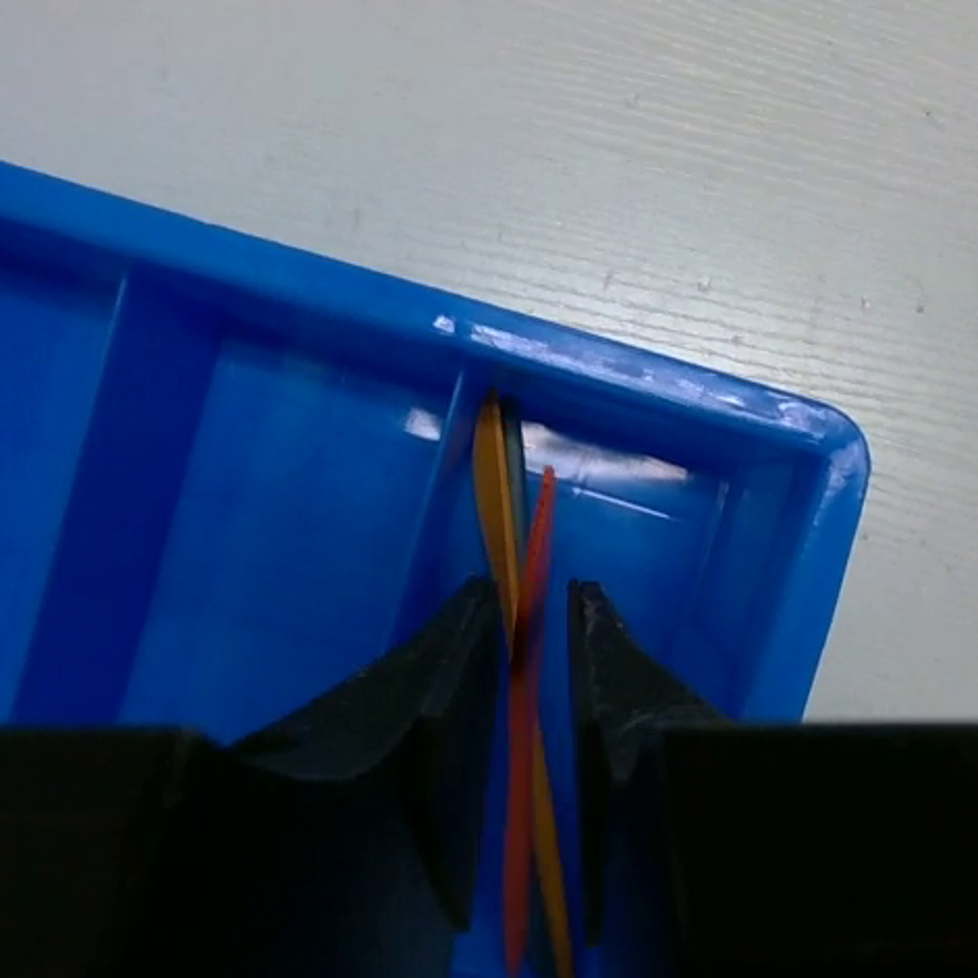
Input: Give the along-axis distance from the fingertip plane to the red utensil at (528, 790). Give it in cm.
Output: 0.8
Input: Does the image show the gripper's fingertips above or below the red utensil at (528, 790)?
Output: Above.
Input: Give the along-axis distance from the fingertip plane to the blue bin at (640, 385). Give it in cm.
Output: 4.5
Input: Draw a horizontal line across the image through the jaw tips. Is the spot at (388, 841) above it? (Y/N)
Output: N.
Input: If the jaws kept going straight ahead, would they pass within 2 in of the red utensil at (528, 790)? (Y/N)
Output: N.
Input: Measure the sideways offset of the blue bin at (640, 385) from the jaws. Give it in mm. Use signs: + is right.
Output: +21
